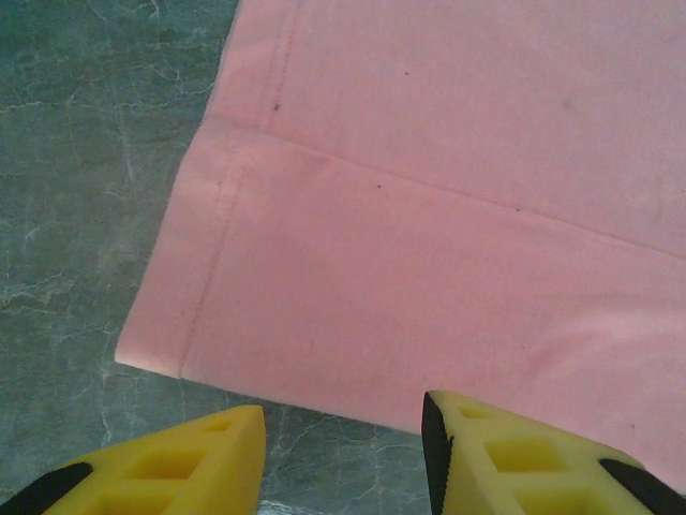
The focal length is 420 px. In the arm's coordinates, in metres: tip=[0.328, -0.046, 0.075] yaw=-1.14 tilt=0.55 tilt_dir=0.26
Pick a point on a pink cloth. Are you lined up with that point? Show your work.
Pink cloth: at (427, 197)
Where the gripper would land: (328, 368)
Error right in the image ≈ 0.039 m
Error up in the image ≈ 0.064 m
Image right, in the arm's axes = (cos(yaw), sin(yaw)) = (cos(-1.14), sin(-1.14)) = (0.418, -0.909)
Image up, in the arm's axes = (-sin(yaw), cos(yaw)) = (0.909, 0.418)
Move = error right × image right + error up × image up = 0.039 × (0.418, -0.909) + 0.064 × (0.909, 0.418) = (0.074, -0.009) m
Goal = tip + move = (0.328, -0.046) + (0.074, -0.009) = (0.402, -0.055) m
Distance to move = √(0.074² + (-0.009)²) = 0.075 m
Lined up (within 0.02 m)? 0.075 ≥ 0.02, so no
